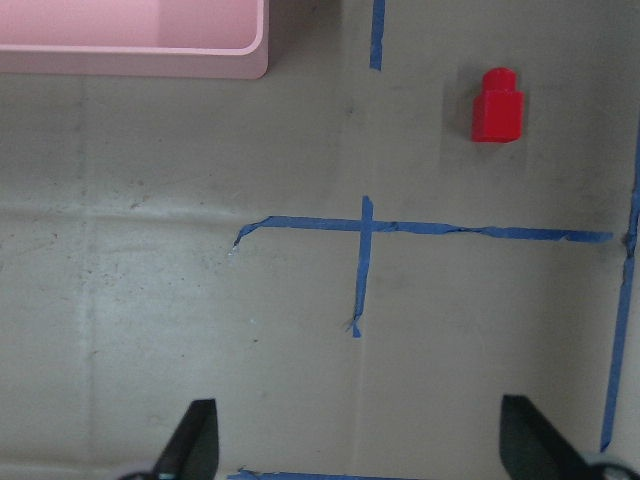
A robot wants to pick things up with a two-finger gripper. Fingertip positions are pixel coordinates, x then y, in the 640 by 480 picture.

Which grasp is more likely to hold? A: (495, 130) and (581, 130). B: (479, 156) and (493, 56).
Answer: B

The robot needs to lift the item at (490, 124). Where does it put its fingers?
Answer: [[450, 107], [532, 108]]

